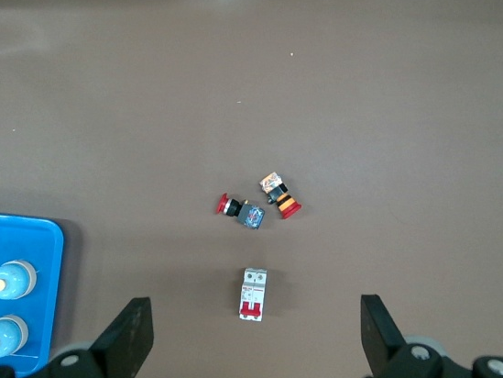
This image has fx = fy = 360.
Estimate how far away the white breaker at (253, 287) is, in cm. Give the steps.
Real span ≈ 7.8 cm
Edge pixels: (250, 319), (255, 268)
Span in the image = sqrt((255 - 250)^2 + (319 - 268)^2) = 51 px
Depth = focal length * real span / span in the image = 360 * 7.8 / 51 = 55.1 cm
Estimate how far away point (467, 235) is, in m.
0.616
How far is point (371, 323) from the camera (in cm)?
13.0
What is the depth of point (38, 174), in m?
0.625
